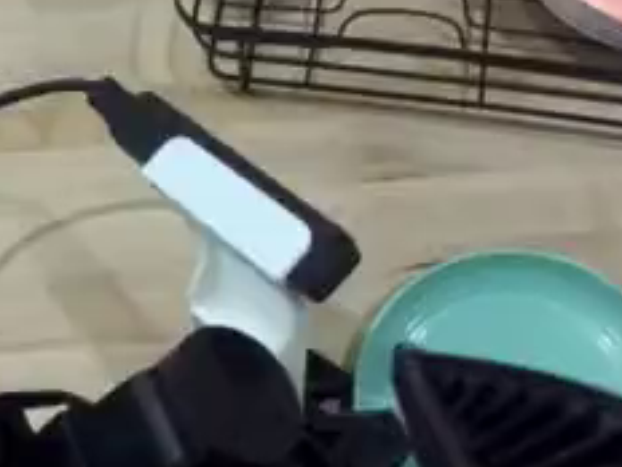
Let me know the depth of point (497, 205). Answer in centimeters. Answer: 63.7 cm
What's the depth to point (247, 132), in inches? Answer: 25.4 in
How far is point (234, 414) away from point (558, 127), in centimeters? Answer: 39.0 cm
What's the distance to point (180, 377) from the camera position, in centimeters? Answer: 33.5 cm
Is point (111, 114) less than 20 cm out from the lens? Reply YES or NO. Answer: NO
